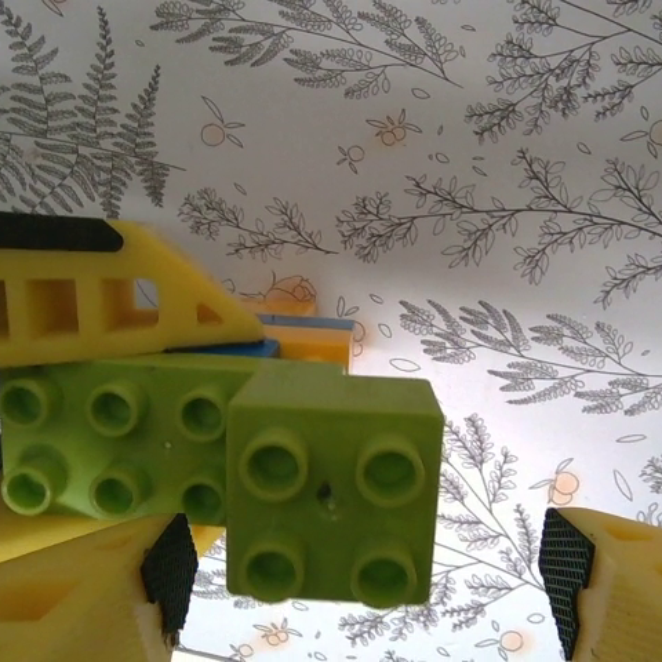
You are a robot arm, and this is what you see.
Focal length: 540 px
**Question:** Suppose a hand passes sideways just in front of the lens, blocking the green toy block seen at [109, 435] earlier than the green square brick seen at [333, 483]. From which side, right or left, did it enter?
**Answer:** left

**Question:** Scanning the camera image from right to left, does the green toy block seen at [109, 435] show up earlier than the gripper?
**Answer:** no

